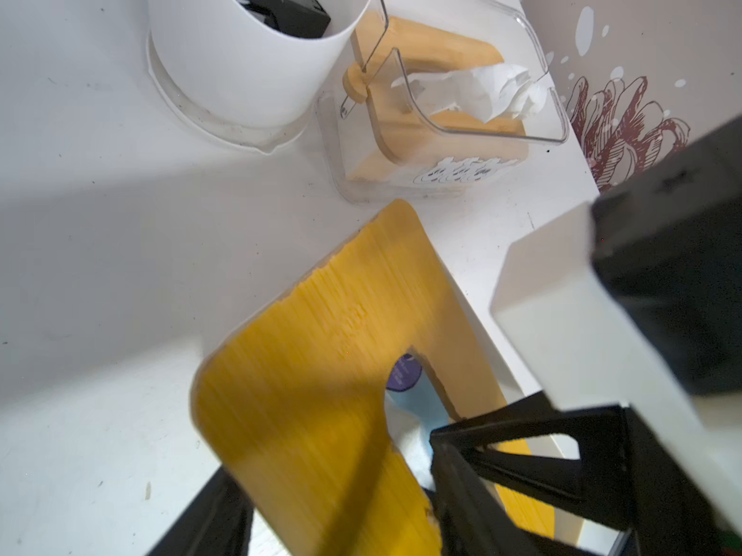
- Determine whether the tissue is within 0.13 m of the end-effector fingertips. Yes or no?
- No.
